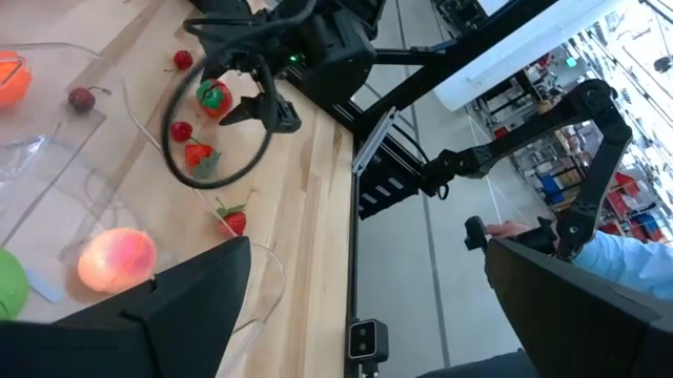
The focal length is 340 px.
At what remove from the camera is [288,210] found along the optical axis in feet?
1.605

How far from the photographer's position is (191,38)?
499 millimetres

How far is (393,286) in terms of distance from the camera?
1.971 metres

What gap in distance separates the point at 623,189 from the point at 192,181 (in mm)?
5221

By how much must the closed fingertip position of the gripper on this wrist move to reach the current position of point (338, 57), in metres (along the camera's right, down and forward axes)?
(-0.011, -0.142, 0.197)

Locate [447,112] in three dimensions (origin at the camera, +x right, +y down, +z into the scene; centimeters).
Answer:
(132.8, -99.4, 417.8)

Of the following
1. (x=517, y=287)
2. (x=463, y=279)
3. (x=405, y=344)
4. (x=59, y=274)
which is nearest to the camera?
(x=517, y=287)

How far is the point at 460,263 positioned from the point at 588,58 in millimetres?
3491

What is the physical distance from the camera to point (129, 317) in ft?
0.191

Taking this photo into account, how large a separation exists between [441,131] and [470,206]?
2.831ft

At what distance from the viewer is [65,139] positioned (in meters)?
0.318

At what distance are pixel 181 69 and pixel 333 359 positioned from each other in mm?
432

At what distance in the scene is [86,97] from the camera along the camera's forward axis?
33.1cm

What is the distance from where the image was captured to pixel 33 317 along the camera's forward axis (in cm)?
24.9

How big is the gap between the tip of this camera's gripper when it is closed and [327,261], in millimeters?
401

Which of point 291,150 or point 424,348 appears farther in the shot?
point 424,348

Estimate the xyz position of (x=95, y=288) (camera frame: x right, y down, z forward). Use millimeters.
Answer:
(-190, 74, 262)

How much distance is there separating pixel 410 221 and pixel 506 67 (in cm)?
256.8

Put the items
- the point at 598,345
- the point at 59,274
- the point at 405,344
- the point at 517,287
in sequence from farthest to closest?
the point at 405,344 → the point at 59,274 → the point at 517,287 → the point at 598,345

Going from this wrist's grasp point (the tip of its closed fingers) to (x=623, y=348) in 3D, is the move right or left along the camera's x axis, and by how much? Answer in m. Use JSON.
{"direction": "right", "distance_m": 0.042}

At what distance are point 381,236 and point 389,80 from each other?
1.262 meters

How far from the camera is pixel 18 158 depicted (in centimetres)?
28.5

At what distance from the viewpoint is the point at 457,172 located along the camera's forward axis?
0.783 meters

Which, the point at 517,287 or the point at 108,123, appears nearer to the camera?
the point at 517,287

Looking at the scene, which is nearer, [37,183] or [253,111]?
[37,183]

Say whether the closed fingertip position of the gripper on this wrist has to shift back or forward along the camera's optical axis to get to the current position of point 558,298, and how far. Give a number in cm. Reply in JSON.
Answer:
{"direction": "back", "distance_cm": 3.3}

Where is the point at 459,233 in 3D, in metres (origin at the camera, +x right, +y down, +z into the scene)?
(1.041, 0.349, 2.961)
